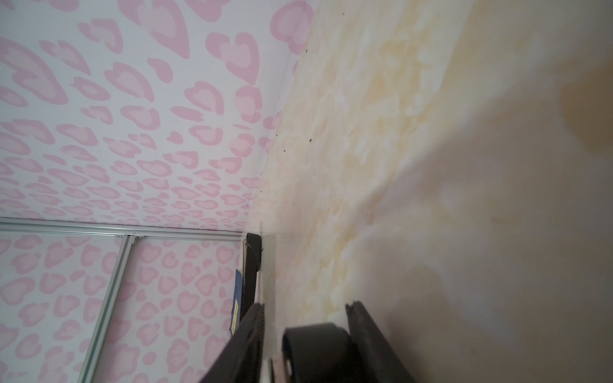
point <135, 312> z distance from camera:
71.8 centimetres
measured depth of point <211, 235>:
87.4 centimetres
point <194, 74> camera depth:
33.2 centimetres
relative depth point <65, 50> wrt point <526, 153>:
24.3 centimetres
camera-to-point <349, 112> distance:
14.3 centimetres
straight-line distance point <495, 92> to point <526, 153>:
2.0 centimetres
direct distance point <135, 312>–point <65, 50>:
74.1 centimetres
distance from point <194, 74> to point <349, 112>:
30.1 centimetres
